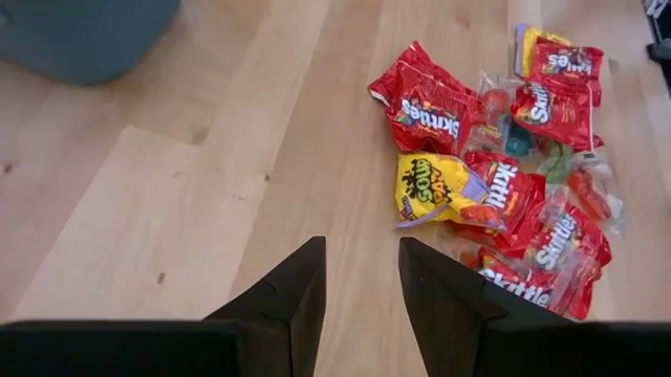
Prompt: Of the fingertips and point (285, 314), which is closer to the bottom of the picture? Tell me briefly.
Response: Point (285, 314) is nearer the bottom of the picture than the fingertips.

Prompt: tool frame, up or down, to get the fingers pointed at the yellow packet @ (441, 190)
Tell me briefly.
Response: Shift down.

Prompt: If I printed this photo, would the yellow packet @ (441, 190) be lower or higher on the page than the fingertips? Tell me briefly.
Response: The yellow packet @ (441, 190) is higher in the photo.

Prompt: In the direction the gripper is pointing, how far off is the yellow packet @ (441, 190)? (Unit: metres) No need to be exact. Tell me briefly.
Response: About 0.12 m along the axis.

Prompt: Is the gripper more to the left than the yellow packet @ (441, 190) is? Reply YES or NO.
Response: YES

